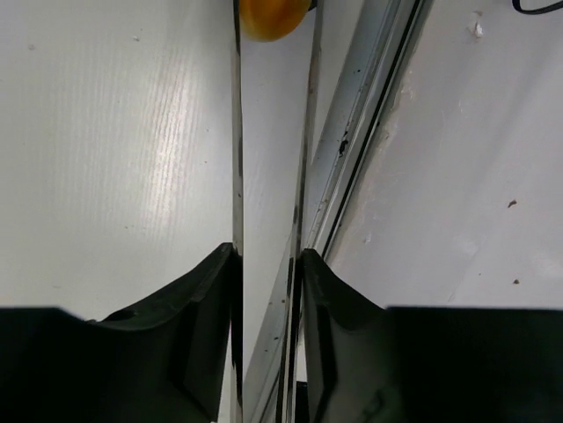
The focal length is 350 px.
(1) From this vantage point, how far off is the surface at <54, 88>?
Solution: Roughly 8.7 inches from the viewpoint.
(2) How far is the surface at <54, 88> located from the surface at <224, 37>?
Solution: They're about 4.5 inches apart.
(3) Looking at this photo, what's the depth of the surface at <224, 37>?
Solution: 8.8 inches from the camera.
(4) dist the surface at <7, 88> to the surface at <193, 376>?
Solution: I get 9.4 inches.
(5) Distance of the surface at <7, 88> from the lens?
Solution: It's roughly 8.5 inches from the lens.
